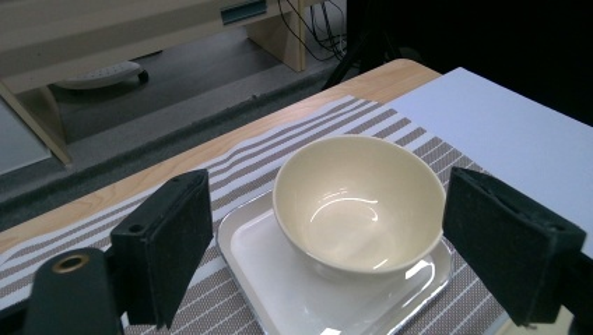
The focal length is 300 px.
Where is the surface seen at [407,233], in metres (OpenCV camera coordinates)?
(0.089, 0.054, 0.246)

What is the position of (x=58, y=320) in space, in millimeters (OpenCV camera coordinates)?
(-37, 24, 47)

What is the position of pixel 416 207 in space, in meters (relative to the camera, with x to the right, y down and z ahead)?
(0.093, 0.031, 0.238)

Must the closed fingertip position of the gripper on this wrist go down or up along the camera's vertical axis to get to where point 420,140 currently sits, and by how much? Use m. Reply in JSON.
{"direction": "up", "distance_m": 0.038}

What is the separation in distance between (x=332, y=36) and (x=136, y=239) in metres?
1.787

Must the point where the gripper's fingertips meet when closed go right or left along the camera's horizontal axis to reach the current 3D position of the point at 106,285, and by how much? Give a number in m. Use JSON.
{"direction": "left", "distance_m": 0.044}

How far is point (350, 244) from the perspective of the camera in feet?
0.844

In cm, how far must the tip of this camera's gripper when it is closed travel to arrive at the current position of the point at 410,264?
9.8

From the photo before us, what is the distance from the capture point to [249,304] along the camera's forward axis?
0.702ft

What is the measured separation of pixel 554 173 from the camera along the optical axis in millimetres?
305

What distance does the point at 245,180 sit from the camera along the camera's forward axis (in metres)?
0.313

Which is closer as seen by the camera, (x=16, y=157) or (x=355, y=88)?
(x=355, y=88)

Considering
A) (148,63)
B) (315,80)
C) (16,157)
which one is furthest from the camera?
(148,63)

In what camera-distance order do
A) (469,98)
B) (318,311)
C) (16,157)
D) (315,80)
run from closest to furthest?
(318,311), (469,98), (16,157), (315,80)

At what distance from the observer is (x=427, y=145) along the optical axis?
33.9cm

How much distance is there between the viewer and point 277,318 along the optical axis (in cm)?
21.9

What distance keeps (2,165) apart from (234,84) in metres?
0.988

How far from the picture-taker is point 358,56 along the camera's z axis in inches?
51.82

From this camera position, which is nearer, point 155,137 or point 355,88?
point 355,88

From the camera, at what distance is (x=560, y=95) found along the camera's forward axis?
890 mm

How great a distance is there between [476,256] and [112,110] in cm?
170.9

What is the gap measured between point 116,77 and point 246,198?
1.585m

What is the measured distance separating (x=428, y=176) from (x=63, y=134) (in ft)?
5.358

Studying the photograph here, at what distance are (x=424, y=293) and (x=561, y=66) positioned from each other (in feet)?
3.207

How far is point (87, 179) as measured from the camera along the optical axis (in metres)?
1.173

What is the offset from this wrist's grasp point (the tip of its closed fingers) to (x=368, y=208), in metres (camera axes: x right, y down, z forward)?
(0.056, 0.031, 0.169)
